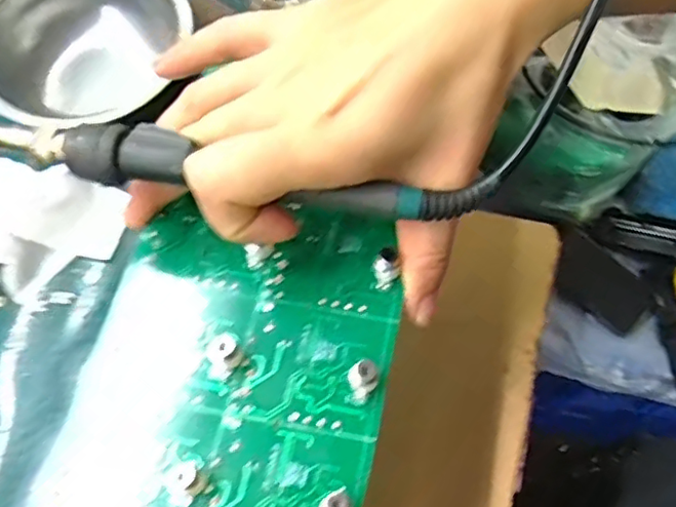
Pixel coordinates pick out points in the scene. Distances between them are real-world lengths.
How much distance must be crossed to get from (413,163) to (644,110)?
0.692 metres

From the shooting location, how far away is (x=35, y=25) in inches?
16.28

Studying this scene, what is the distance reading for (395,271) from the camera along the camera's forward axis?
23.1 centimetres

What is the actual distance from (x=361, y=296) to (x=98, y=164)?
10.0cm

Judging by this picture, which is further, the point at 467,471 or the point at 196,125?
the point at 467,471

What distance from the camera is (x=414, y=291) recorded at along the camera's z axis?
230mm

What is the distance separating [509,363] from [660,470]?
0.837 ft

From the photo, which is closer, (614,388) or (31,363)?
(31,363)

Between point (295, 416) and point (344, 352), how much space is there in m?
0.029

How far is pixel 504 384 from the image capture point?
1.009ft

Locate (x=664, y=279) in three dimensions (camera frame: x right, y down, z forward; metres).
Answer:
(0.401, 0.031, 0.712)

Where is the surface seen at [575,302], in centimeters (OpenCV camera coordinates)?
(28.8, 5.9, 70.9)

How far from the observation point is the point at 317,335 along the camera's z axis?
0.227m

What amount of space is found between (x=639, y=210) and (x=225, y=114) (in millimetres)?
665

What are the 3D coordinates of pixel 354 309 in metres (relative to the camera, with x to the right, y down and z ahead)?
(0.007, 0.022, 0.231)

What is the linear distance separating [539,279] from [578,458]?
0.846ft

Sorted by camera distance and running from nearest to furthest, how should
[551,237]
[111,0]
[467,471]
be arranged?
1. [467,471]
2. [551,237]
3. [111,0]

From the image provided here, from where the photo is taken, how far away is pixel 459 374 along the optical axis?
0.321m

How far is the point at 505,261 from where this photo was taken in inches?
13.15

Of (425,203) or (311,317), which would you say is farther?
(311,317)

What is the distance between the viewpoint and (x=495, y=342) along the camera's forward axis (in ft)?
1.042

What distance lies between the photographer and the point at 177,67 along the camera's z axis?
264 mm

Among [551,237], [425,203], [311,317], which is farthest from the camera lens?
[551,237]
